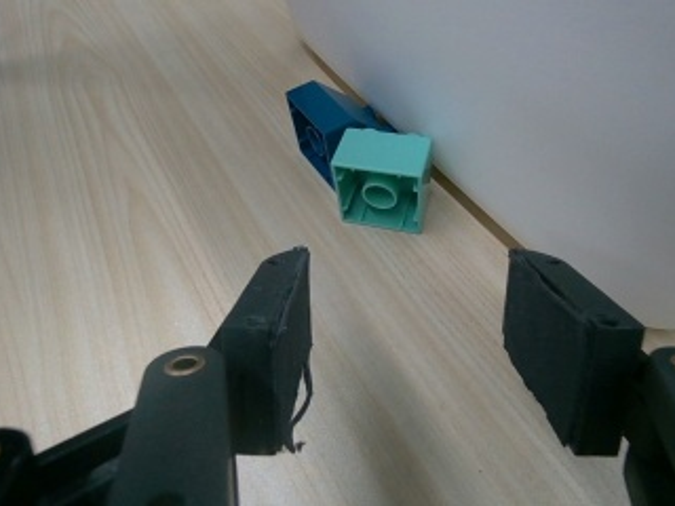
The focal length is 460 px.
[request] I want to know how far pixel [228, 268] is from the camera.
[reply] 6.9 inches
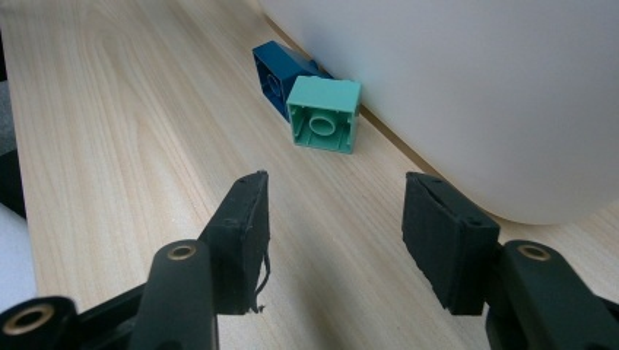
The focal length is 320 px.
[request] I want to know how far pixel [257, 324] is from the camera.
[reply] 4.9 inches
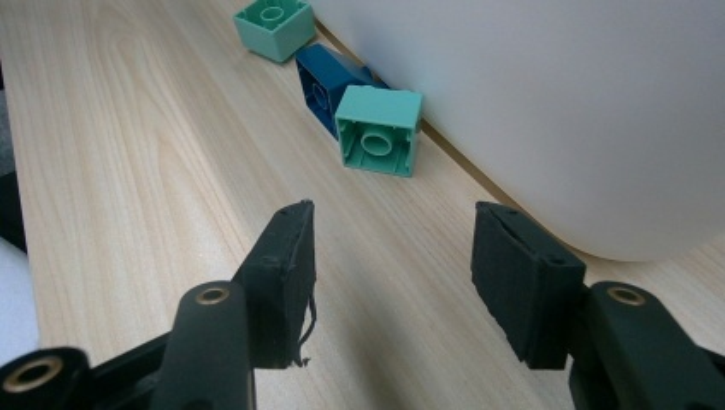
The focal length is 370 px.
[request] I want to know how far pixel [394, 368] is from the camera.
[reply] 4.8 inches
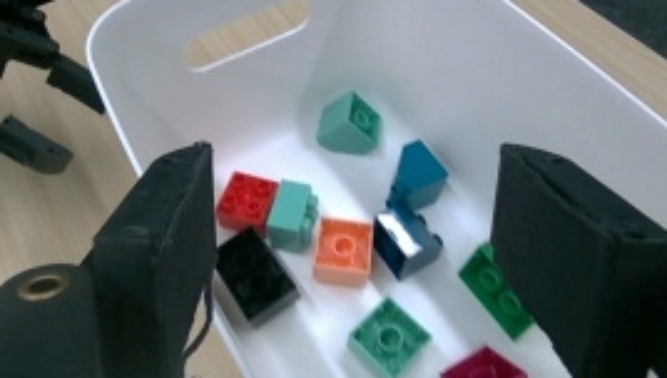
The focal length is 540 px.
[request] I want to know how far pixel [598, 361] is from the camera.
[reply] 3.1 inches
